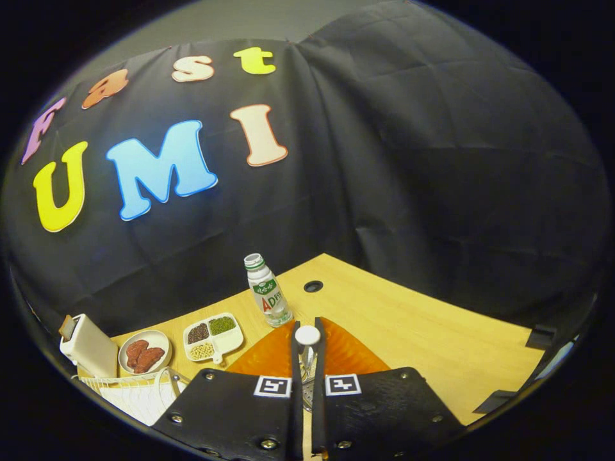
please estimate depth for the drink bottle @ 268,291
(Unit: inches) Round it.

14 inches

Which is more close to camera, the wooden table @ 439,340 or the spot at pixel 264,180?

The wooden table @ 439,340

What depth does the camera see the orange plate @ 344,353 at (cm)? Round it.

9 centimetres

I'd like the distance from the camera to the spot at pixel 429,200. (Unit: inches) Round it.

25 inches

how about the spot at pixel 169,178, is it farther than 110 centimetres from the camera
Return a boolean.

False

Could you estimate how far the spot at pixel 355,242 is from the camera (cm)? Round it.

94 centimetres

